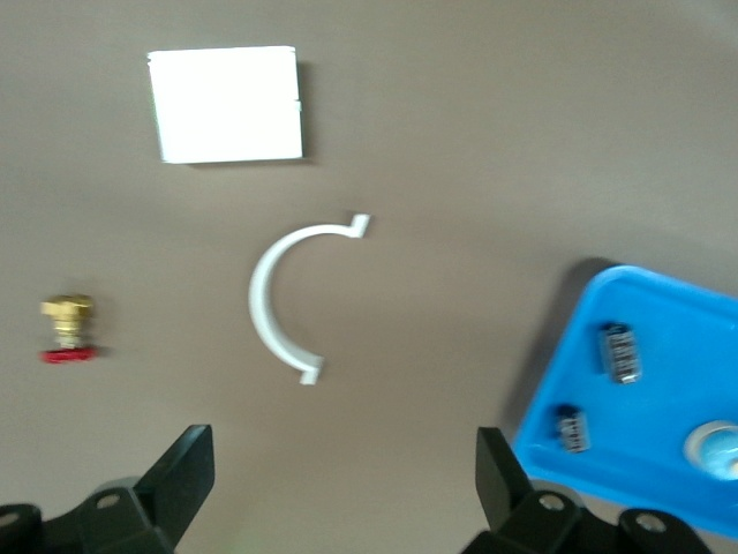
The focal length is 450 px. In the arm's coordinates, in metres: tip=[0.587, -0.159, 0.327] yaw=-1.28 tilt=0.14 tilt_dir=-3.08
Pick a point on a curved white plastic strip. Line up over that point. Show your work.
Curved white plastic strip: pixel (295, 357)
Where the gripper would land: (372, 270)
Error right in the picture ≈ -0.086 m
Error up in the picture ≈ -0.091 m
Picture right, in the arm's axes = (cos(yaw), sin(yaw)) = (cos(-1.28), sin(-1.28)) = (0.287, -0.958)
Picture up, in the arm's axes = (-sin(yaw), cos(yaw)) = (0.958, 0.287)
Move = error right × picture right + error up × picture up = -0.086 × (0.287, -0.958) + (-0.091) × (0.958, 0.287) = (-0.112, 0.056) m
Goal = tip + move = (0.587, -0.159) + (-0.112, 0.056) = (0.475, -0.103) m
Distance to move = √((-0.112)² + 0.056²) = 0.125 m
Lined up to begin with (within 0.02 m)? 0.125 ≥ 0.02, so no
